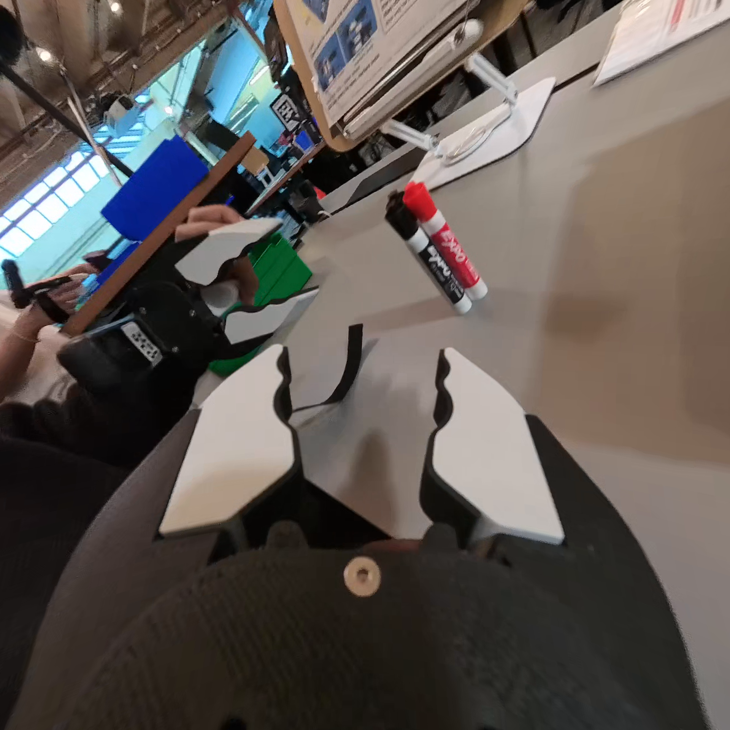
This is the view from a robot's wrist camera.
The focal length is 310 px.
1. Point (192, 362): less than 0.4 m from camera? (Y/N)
Y.
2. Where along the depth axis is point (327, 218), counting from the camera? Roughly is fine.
83 cm, roughly.
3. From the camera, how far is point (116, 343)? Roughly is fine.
22 cm or so.
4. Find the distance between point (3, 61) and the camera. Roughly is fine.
About 137 cm.
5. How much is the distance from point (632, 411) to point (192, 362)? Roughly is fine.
About 33 cm, straight-line.
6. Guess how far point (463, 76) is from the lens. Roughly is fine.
172 cm from the camera.
